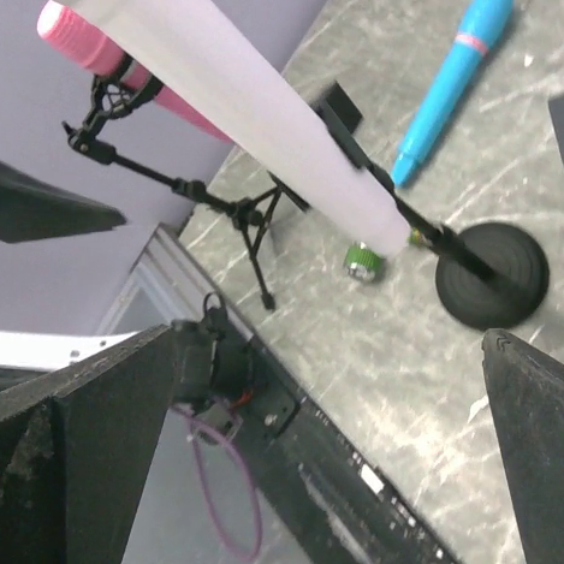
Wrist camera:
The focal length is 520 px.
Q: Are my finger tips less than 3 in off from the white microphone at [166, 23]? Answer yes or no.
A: no
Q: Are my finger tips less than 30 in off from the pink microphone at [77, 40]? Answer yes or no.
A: yes
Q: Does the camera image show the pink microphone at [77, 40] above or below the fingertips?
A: above
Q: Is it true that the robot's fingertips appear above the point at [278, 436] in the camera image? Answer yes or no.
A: yes
